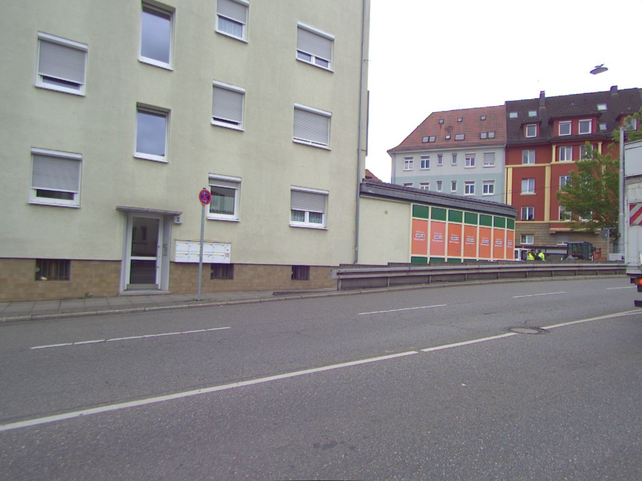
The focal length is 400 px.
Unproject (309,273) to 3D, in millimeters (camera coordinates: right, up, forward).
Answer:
(-433, -1176, 14601)

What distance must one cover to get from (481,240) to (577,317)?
1238 cm

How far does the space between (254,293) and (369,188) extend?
22.0ft

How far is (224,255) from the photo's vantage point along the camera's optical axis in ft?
41.6

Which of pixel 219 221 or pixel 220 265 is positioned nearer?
pixel 219 221

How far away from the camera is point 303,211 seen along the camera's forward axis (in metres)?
14.7

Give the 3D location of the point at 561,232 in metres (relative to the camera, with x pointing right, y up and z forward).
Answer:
(28.10, 0.87, 46.05)

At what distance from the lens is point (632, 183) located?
294 inches

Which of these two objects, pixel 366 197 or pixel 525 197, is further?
pixel 525 197

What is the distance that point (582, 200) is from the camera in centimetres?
2613

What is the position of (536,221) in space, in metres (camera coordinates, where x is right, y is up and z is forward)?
(25.57, 2.23, 46.84)

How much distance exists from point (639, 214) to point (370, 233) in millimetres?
9685

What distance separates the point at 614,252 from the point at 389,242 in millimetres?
9474

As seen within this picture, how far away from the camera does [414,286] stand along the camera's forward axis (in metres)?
14.0

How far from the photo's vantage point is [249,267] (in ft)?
43.7

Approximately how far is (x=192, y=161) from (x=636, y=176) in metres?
11.1

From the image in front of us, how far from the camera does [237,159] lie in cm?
1302

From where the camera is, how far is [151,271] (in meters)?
13.4

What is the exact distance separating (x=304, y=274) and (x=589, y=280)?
12.6 m

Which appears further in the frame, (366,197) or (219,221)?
(366,197)

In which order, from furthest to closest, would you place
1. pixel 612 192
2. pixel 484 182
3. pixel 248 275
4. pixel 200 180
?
1. pixel 484 182
2. pixel 248 275
3. pixel 200 180
4. pixel 612 192

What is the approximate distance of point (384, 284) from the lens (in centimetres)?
1367

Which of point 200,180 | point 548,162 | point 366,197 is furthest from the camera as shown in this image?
point 548,162
